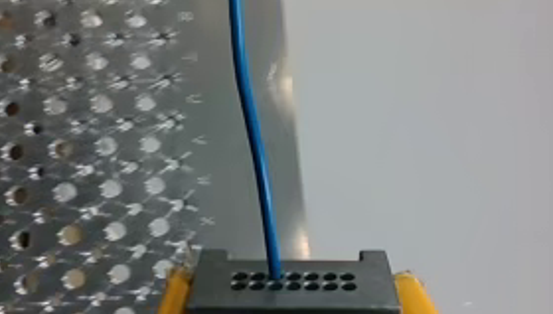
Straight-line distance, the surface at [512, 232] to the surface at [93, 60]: 237 mm.
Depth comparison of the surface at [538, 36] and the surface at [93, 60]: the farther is the surface at [538, 36].
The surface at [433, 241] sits 317 mm from the camera.
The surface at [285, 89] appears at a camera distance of 306 mm.
